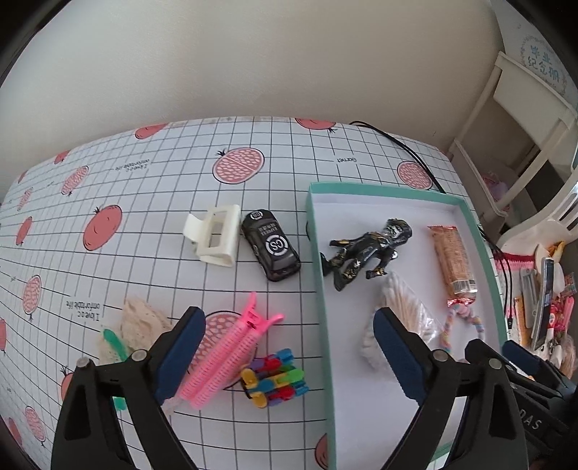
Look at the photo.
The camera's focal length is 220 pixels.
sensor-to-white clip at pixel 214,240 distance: 17.7cm
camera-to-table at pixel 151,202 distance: 21.9cm
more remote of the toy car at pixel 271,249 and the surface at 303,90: the surface at 303,90
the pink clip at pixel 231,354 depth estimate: 14.1cm
